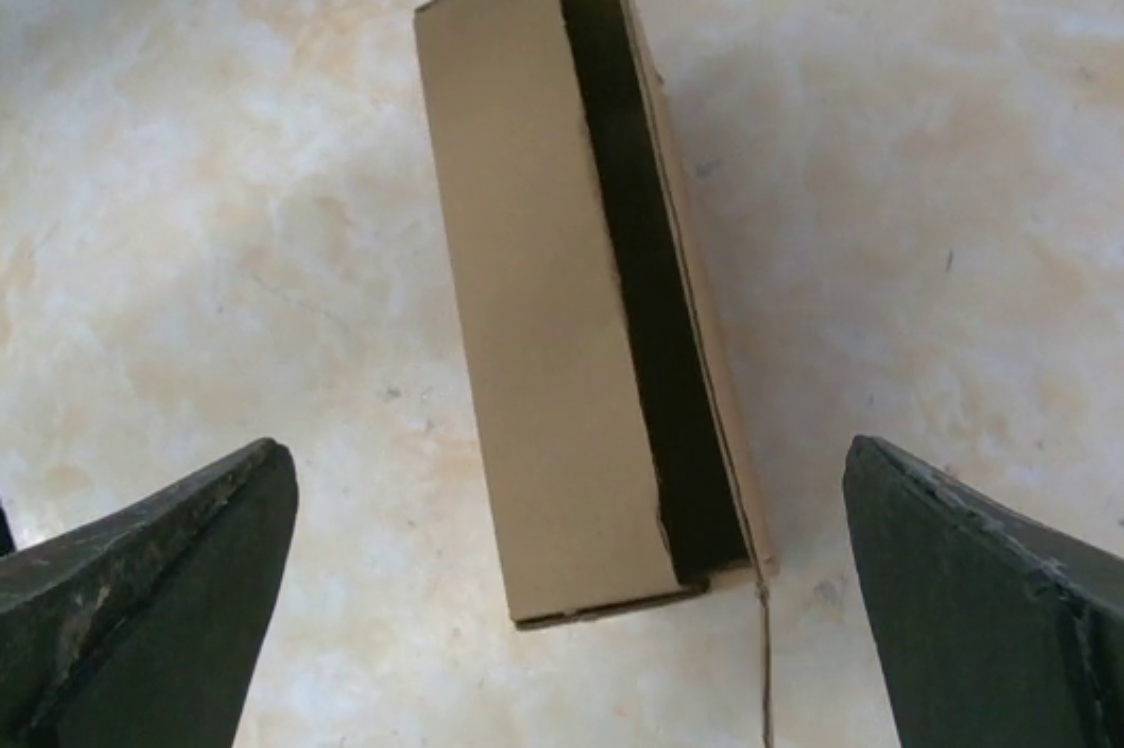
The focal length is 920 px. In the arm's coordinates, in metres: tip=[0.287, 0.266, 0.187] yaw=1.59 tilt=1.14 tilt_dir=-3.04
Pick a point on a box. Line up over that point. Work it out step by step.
Box: pixel (615, 445)
Where the gripper would land: (624, 498)
Gap right in the image ≈ -0.003 m
Gap up in the image ≈ 0.012 m
Image right, in the arm's axes = (cos(yaw), sin(yaw)) = (cos(1.59), sin(1.59)) = (-0.019, 1.000)
Image up, in the arm's axes = (-sin(yaw), cos(yaw)) = (-1.000, -0.019)
Move = gap right * image right + gap up * image up = -0.003 * (-0.019, 1.000) + 0.012 * (-1.000, -0.019) = (-0.012, -0.003) m
New position = tip + move = (0.287, 0.266) + (-0.012, -0.003) = (0.275, 0.263) m
Distance to move = sqrt((-0.012)^2 + (-0.003)^2) = 0.012 m
Lined up to begin with (within 0.02 m)? 0.012 < 0.02, so yes
